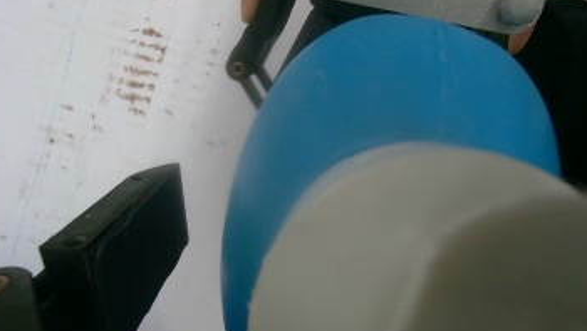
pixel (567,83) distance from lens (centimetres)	33.9
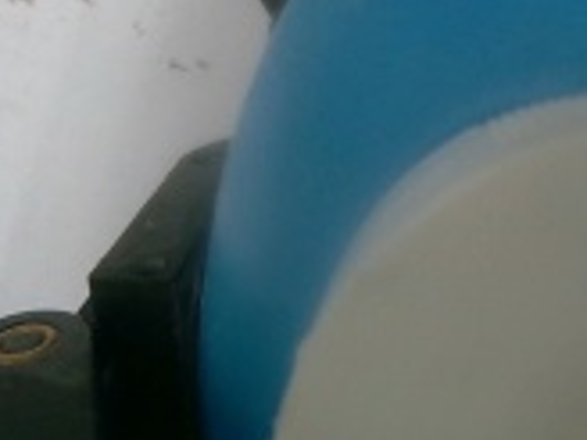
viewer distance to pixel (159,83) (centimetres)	31.0
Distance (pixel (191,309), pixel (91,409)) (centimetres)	1.6
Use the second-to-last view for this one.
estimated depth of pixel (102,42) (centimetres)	30.7
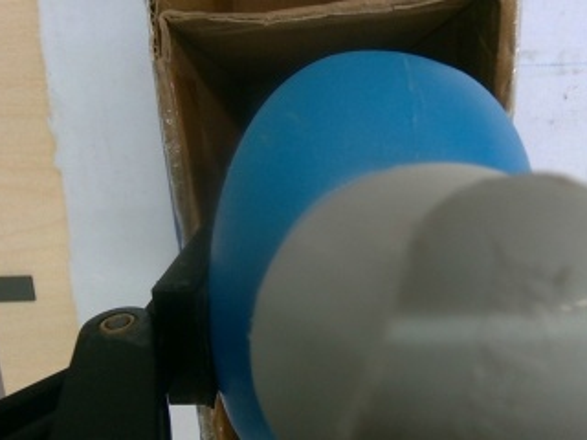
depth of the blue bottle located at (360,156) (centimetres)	7.0
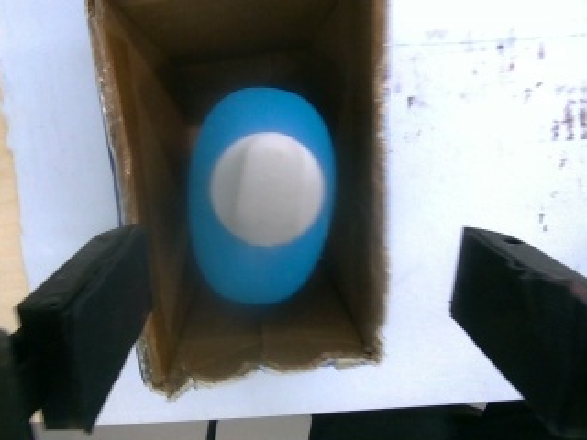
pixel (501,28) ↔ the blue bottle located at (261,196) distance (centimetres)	29.0
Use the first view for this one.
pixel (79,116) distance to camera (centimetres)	31.3
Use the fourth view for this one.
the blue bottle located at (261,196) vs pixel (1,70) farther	pixel (1,70)
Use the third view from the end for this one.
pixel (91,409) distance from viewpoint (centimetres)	7.6
